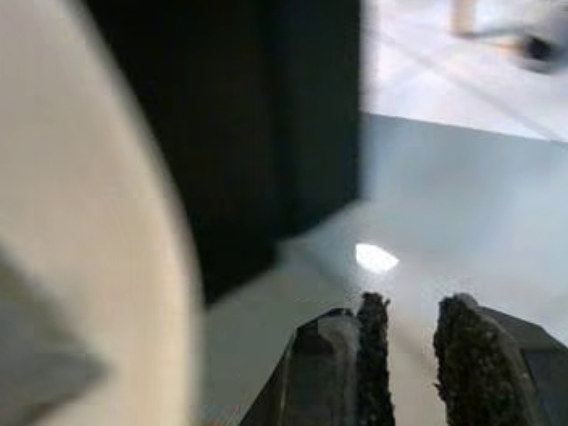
Input: How far from the camera would you say point <157, 344> is? [meters]
Output: 0.405 meters.
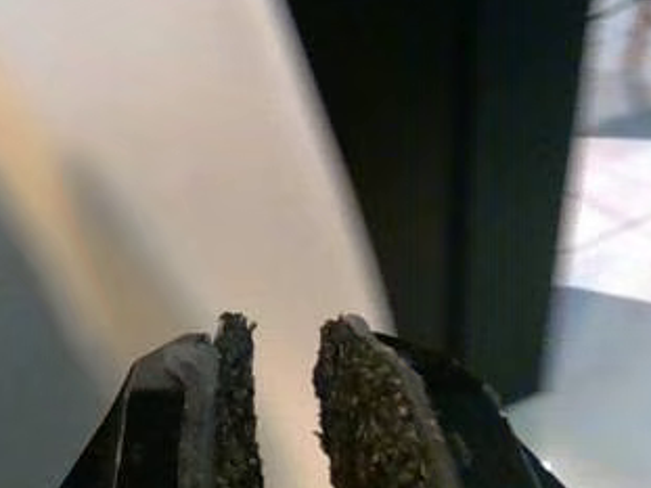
Input: How far from the camera would you say point <210, 17> is? [meters]
Output: 0.468 meters.
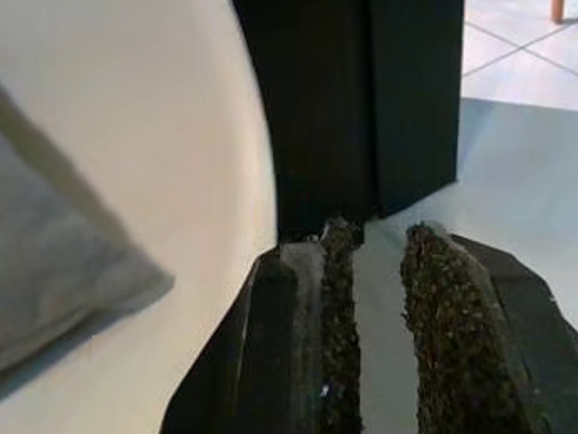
Input: How far from the camera would you say point <111, 391> is? [meters]
Output: 0.303 meters.
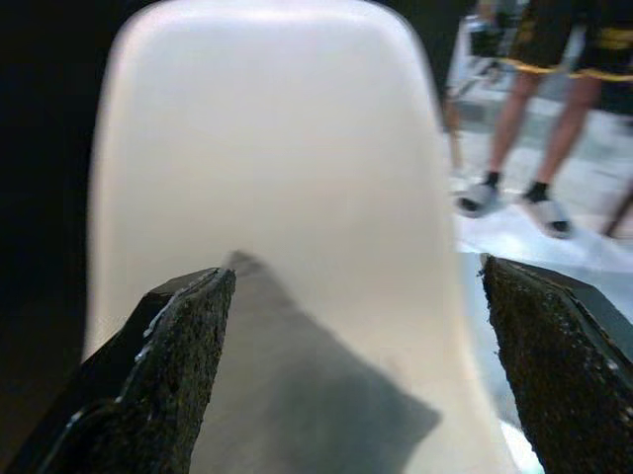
Input: How far from the camera would you say point <420, 174> is? [meters]
Output: 0.400 meters.
